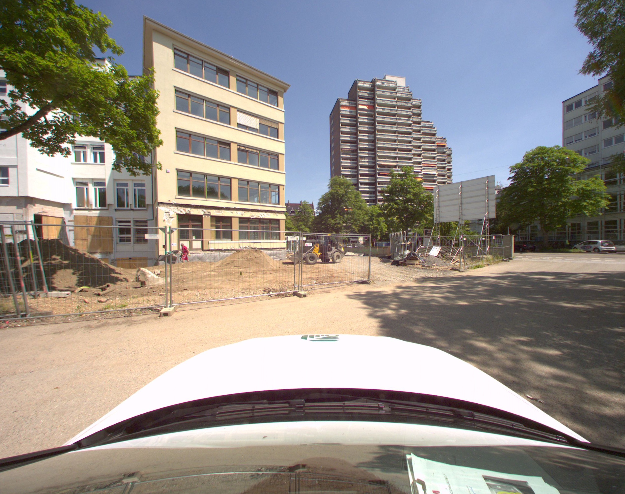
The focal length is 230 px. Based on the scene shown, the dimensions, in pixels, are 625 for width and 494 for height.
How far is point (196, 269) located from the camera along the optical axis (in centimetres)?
1473

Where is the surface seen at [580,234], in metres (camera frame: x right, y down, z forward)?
(40.04, -1.73, 35.55)

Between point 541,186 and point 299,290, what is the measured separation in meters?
41.8

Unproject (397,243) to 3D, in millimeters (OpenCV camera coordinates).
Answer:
(6639, -219, 19269)

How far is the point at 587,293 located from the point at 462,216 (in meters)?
15.9

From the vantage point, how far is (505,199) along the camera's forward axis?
32.8 meters

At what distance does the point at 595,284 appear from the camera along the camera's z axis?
7823 mm

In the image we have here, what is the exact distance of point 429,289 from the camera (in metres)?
8.07

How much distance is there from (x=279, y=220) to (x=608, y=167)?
25.6 m

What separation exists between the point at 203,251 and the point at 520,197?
133 ft

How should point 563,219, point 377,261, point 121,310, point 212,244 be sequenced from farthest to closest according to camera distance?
point 563,219, point 212,244, point 377,261, point 121,310

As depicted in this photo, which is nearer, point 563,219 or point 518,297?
point 518,297

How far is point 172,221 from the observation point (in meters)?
21.8

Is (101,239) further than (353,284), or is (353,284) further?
(101,239)

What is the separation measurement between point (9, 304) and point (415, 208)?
30021 millimetres

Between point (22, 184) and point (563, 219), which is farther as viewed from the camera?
point (563, 219)

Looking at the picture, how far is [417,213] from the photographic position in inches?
1110

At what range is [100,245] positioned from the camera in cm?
2509

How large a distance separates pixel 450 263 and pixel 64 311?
1957 cm

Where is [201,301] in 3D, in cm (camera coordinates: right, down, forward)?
(-286, 136, 582)

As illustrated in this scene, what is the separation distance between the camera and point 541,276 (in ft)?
33.8

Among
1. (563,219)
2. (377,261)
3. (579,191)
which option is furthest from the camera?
(563,219)

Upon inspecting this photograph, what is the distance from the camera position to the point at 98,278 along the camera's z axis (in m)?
9.64
